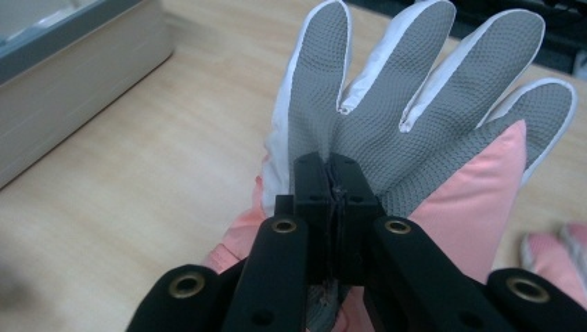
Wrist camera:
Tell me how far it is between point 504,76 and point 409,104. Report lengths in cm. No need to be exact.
My estimate is 4 cm.
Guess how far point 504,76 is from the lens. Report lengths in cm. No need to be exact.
Maybe 13 cm.
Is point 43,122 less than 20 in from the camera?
Yes
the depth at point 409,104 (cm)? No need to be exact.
Point 409,104 sits about 14 cm away.
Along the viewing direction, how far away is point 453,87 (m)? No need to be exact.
Looks like 0.14 m.
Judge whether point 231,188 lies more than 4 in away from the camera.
Yes
